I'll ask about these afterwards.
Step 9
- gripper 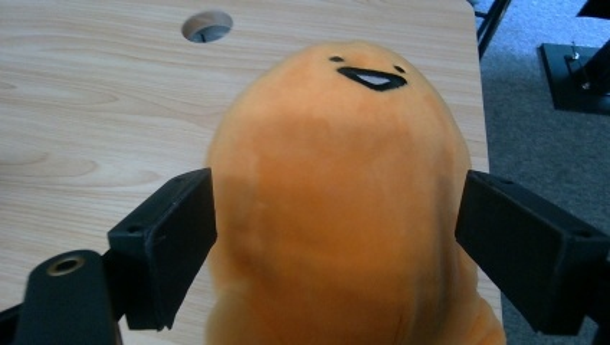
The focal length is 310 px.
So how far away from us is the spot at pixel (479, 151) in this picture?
Approx. 21.7 cm
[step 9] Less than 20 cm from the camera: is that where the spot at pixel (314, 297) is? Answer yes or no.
Yes
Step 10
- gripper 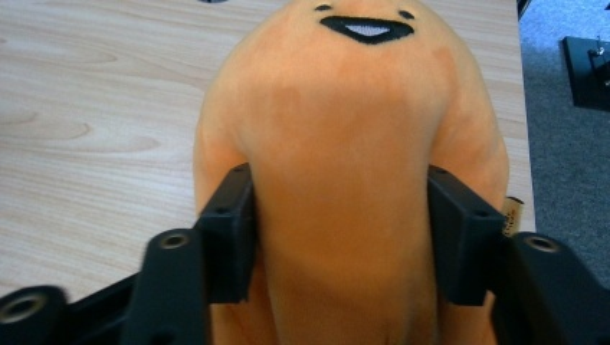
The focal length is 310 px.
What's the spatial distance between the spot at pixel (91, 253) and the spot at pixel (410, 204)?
Approx. 16.7 cm
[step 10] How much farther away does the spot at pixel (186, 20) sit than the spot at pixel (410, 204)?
Approx. 16.5 cm
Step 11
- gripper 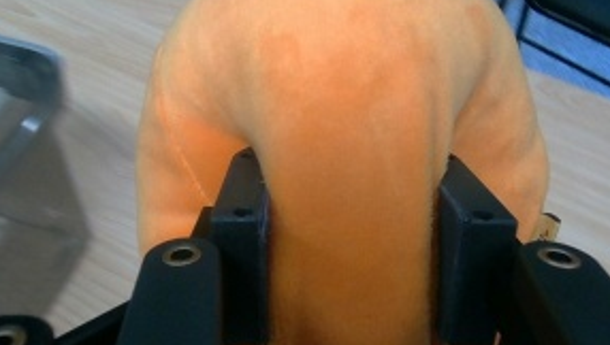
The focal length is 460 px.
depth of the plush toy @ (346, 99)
Approx. 8.3 cm
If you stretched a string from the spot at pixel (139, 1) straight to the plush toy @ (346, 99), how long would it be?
Approx. 44.8 cm
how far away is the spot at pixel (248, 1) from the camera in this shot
Approx. 9.2 cm
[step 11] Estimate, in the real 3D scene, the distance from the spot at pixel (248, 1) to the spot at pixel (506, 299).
Approx. 7.3 cm
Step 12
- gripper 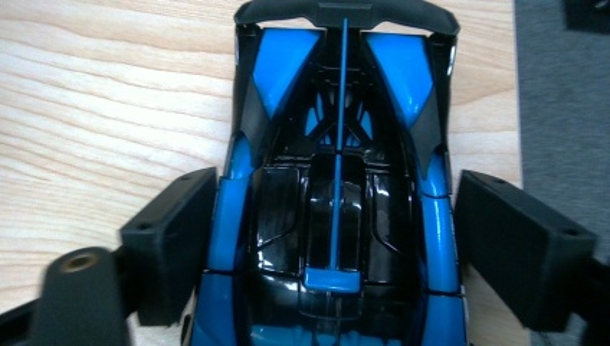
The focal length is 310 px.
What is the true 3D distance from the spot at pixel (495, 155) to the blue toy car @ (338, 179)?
Approx. 7.3 cm
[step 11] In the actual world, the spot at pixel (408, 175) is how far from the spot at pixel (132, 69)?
Approx. 36.8 cm
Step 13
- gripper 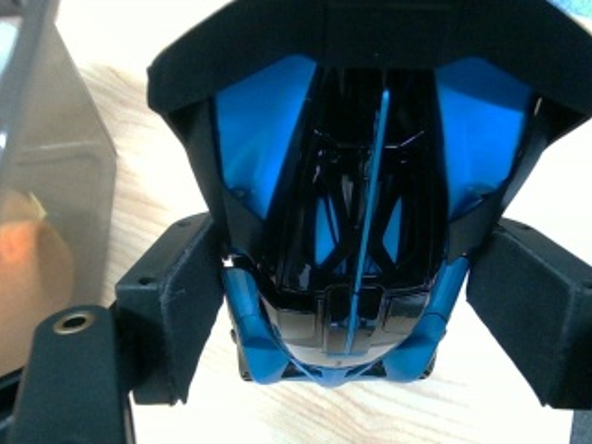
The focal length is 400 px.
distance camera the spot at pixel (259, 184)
Approx. 7.6 cm
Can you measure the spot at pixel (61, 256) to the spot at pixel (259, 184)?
Approx. 18.8 cm
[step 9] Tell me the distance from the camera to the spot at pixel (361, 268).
Approx. 11.1 cm
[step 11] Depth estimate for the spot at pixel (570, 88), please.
Approx. 42.4 cm
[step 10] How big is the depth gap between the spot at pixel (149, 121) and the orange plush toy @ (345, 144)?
Approx. 11.9 cm
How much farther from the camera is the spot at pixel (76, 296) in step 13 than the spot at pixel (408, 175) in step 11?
14.7 cm
